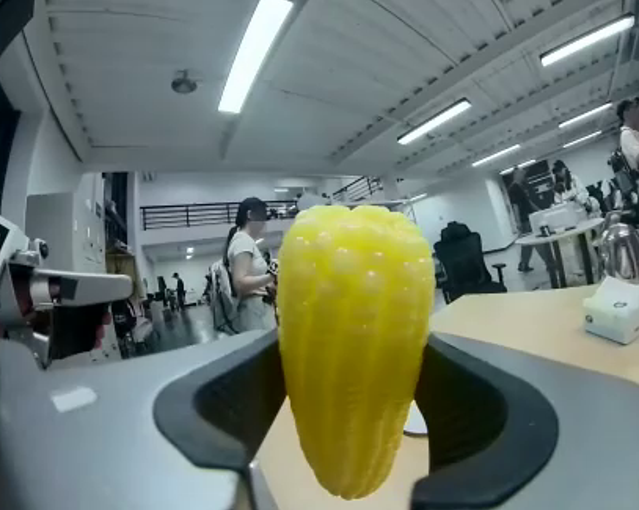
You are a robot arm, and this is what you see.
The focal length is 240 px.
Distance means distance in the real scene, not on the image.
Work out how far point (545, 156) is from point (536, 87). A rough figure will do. 1.9 m.
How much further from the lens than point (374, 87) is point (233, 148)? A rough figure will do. 0.9 m.
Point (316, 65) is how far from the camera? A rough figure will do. 1.8 m.
